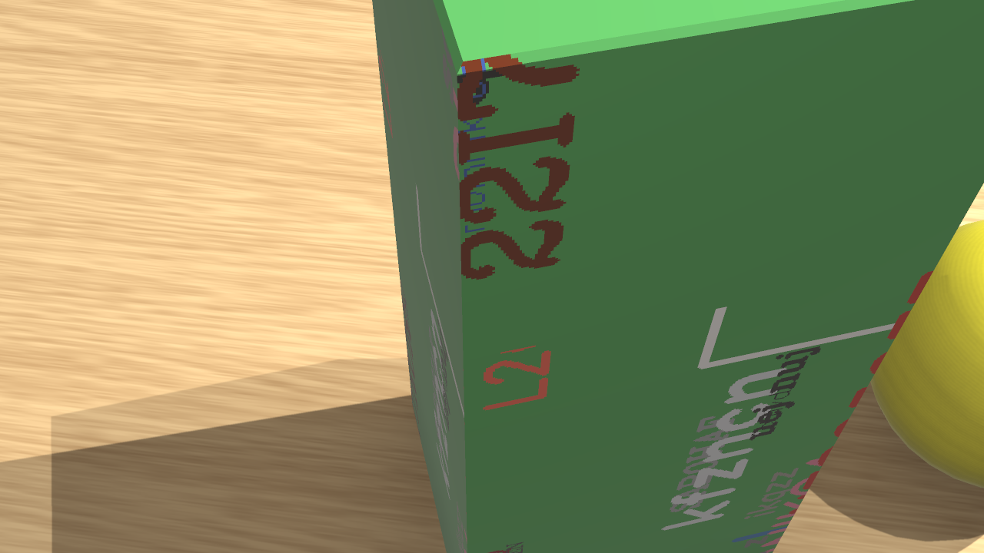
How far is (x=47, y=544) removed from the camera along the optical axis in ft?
0.883

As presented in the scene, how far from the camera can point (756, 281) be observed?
0.151m

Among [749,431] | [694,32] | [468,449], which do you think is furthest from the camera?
[749,431]

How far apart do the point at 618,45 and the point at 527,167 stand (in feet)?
0.059

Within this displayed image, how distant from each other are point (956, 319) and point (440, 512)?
127mm

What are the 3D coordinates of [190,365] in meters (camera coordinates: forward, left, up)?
(0.300, 0.083, -0.025)

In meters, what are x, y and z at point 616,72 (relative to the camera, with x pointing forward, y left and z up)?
(0.111, -0.013, 0.021)

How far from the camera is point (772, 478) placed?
212 mm

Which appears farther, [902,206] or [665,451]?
[665,451]

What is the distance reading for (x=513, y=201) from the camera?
12.4cm

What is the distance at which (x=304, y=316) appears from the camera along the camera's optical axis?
310 millimetres

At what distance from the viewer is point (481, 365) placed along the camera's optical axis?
151mm

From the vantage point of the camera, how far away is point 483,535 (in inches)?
7.86

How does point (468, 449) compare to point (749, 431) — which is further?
point (749, 431)

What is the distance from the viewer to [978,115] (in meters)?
0.132

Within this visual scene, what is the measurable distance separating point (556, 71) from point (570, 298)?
1.63 inches

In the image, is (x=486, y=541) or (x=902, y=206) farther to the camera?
(x=486, y=541)

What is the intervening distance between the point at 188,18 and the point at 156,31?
0.040 feet

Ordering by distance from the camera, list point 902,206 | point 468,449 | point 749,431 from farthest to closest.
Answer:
point 749,431, point 468,449, point 902,206

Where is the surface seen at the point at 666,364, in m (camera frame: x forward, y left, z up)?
(0.164, -0.026, -0.013)

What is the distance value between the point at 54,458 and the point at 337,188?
11.4cm

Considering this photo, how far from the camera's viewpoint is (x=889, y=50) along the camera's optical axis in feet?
0.389
